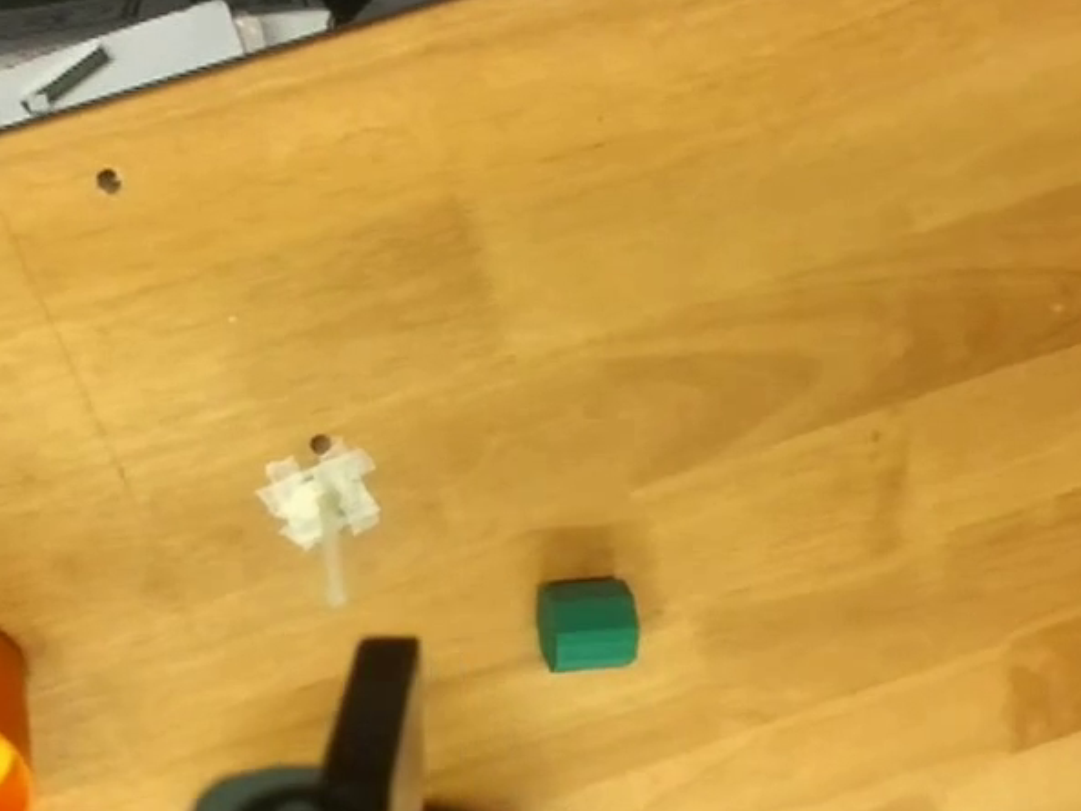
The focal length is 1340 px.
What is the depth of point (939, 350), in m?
0.594
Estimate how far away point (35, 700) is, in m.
0.584
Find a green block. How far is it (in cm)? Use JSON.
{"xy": [586, 615], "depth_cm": 57.1}
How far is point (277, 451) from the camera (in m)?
0.553
